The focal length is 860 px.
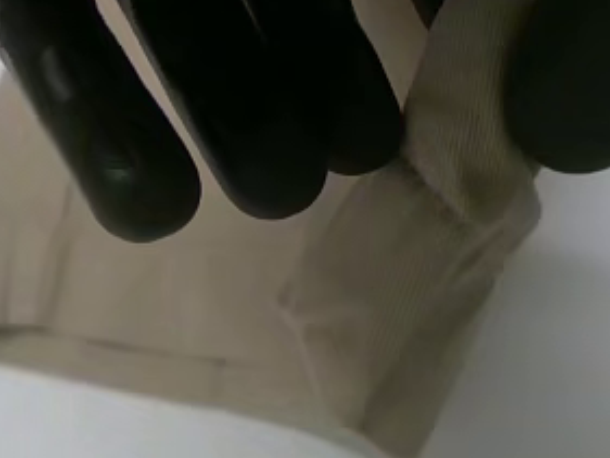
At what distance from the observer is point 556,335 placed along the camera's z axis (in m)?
0.23

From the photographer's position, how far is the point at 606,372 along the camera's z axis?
0.731 feet

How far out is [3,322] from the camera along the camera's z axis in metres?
0.32

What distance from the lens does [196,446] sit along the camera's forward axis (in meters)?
0.27

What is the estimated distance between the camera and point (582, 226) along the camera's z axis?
241mm

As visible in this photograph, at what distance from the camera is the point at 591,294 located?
233mm
